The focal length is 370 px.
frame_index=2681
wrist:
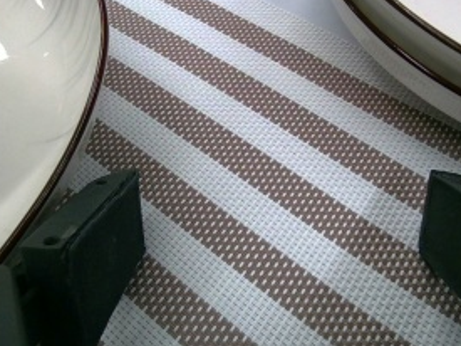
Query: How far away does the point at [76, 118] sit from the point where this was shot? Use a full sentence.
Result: The point at [76, 118] lies at roughly 11 centimeters from the camera.
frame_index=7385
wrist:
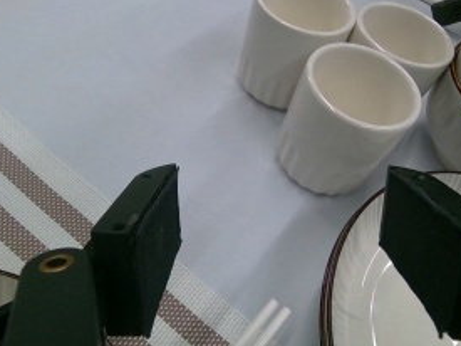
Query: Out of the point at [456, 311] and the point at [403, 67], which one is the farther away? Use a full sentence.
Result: Of the point at [456, 311] and the point at [403, 67], the camera is farther from the point at [403, 67].
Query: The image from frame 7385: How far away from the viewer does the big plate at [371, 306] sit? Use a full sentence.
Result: Along the camera's viewing axis, the big plate at [371, 306] is 18 centimeters out.
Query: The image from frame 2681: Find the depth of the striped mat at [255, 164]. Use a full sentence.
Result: Measured from the camera, the striped mat at [255, 164] is 11 centimeters away.
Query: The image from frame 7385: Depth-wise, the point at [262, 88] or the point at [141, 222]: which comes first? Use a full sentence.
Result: Of the two, the point at [262, 88] and the point at [141, 222], the one nearest the camera is the point at [141, 222].
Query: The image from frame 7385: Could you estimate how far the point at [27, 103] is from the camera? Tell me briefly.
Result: The depth of the point at [27, 103] is 23 centimeters.
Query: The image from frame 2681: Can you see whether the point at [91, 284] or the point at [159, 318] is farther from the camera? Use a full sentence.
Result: When the point at [91, 284] and the point at [159, 318] are compared by camera distance, the farther is the point at [159, 318].
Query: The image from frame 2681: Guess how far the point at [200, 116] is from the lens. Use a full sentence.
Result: The point at [200, 116] appears at a camera distance of 12 centimeters.
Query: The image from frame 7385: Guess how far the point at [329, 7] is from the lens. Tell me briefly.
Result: The point at [329, 7] is at a depth of 24 centimeters.
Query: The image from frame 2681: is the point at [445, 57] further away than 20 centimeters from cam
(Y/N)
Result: N.
